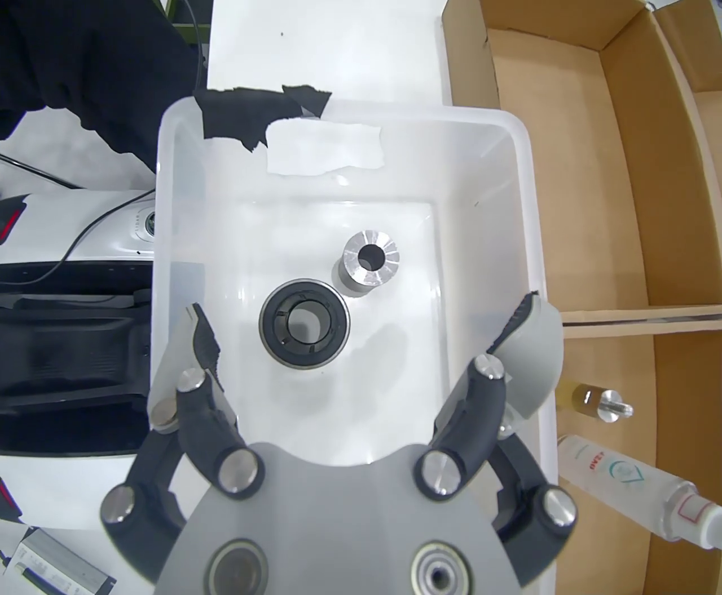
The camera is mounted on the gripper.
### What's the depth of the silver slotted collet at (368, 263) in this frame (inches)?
7.2 inches

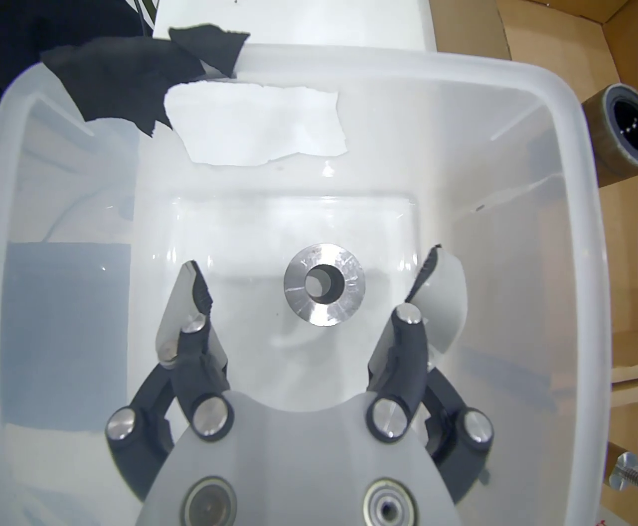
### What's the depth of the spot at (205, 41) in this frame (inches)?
2.6 inches

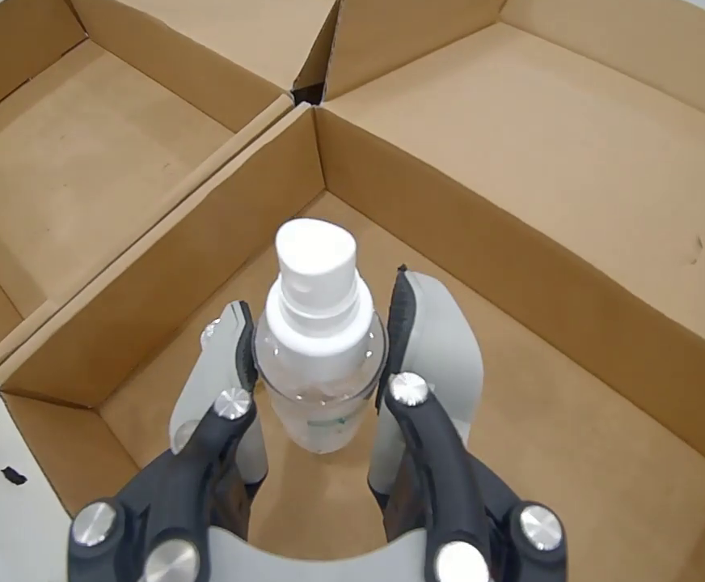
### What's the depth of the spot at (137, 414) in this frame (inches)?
8.3 inches

